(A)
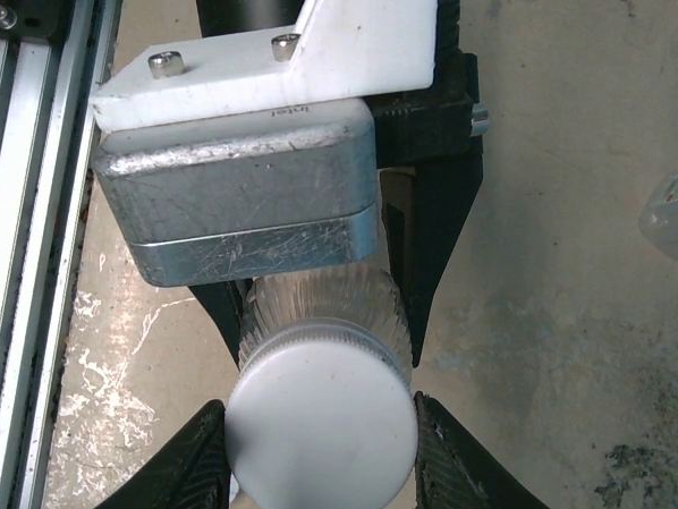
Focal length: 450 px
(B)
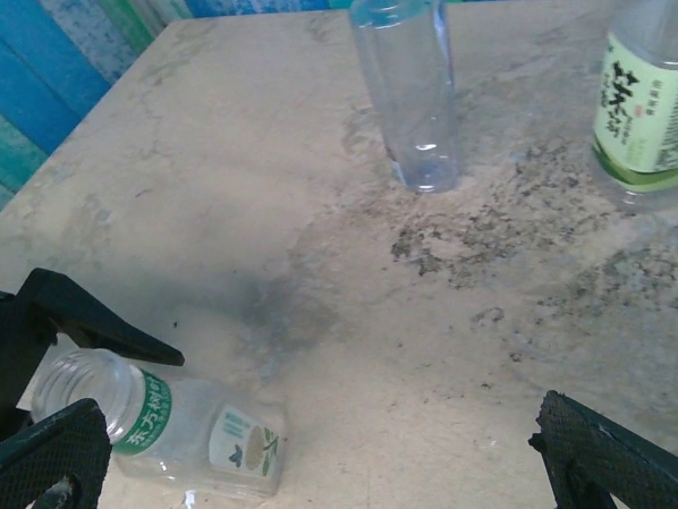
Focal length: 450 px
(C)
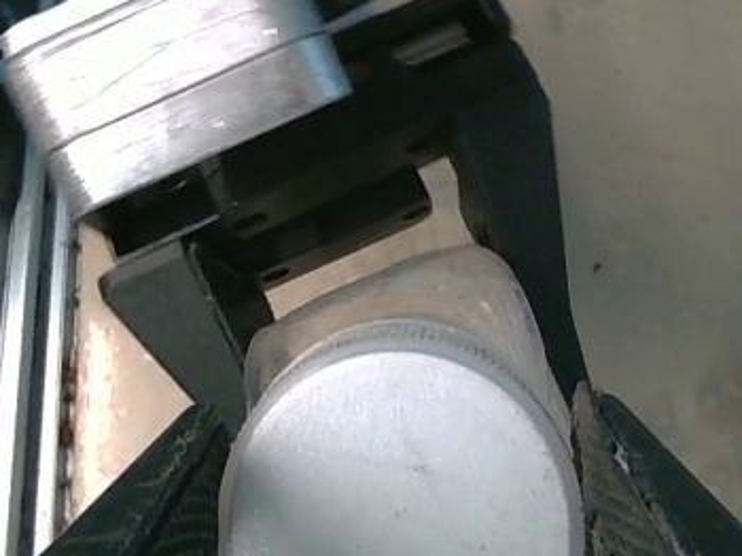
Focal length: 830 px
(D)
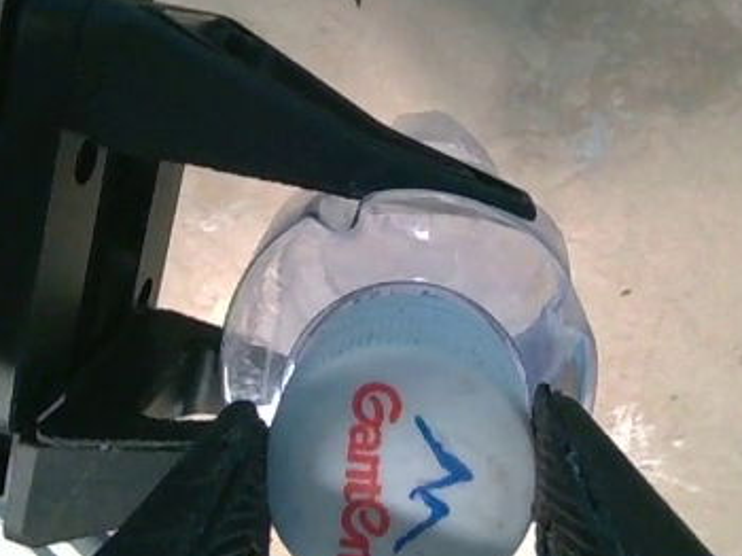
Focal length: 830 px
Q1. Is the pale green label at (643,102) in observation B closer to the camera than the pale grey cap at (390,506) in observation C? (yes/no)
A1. no

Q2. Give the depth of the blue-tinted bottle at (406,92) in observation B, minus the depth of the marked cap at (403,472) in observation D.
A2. 19.3 centimetres

